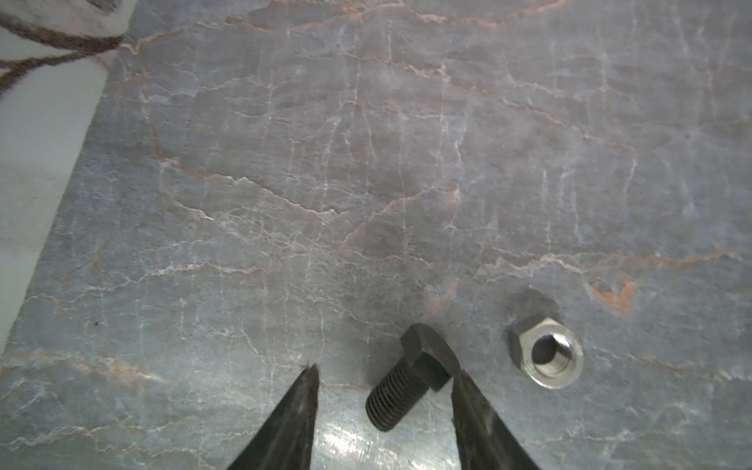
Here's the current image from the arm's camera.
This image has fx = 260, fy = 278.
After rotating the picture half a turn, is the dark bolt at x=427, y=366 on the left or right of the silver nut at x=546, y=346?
Right
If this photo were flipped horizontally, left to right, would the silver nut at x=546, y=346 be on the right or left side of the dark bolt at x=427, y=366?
Left
